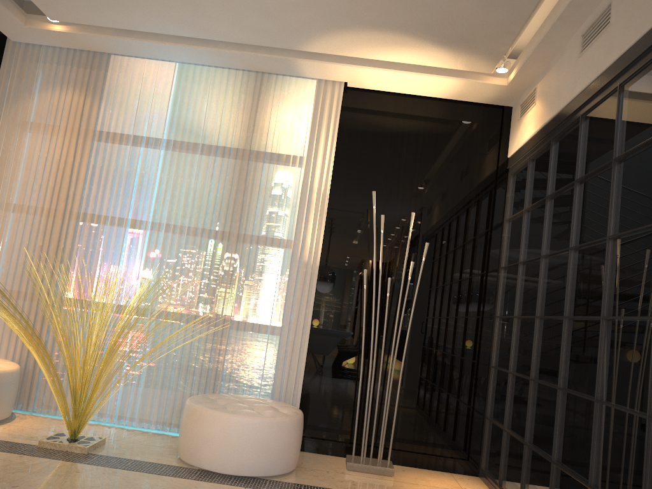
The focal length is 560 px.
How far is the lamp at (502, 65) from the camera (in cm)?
370.3
